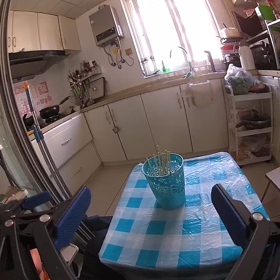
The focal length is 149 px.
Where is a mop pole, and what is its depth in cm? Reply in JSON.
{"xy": [38, 133], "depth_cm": 54.9}
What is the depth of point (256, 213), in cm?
6.8
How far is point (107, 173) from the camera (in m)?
1.67
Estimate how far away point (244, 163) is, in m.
1.07
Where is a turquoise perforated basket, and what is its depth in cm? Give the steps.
Pixel: (167, 184)
Edges: (150, 186), (184, 178)
Span in pixels = √((184 − 150)² + (186 − 178)²) = 35 px
Physical span ≈ 10.4 cm
Depth = focal length × physical span / span in pixels = 149 × 10.4 / 35 = 44.3 cm
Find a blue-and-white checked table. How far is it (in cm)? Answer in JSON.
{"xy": [175, 232], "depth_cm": 37.5}
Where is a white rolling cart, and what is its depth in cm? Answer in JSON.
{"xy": [254, 132], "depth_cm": 93.6}
